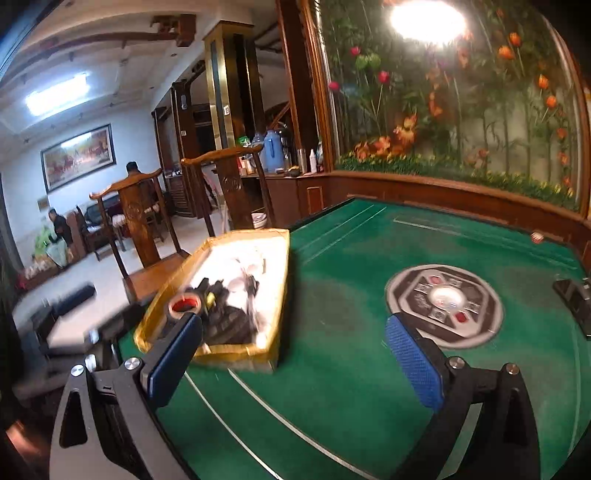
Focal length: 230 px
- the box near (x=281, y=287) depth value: 11.1 in
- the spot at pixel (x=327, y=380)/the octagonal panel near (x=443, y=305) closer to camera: the spot at pixel (x=327, y=380)
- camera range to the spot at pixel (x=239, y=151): 44.1 in
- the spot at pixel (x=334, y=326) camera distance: 10.8 in
